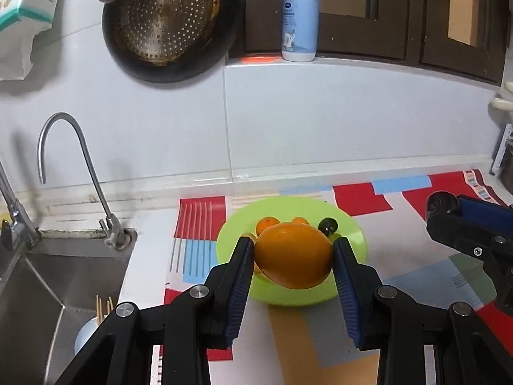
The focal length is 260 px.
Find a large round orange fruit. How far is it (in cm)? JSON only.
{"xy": [292, 255], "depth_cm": 10.5}
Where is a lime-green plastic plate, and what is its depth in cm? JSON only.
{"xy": [350, 230], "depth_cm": 38.4}
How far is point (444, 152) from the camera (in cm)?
53.5
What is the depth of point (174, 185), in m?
0.433
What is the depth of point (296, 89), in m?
0.399
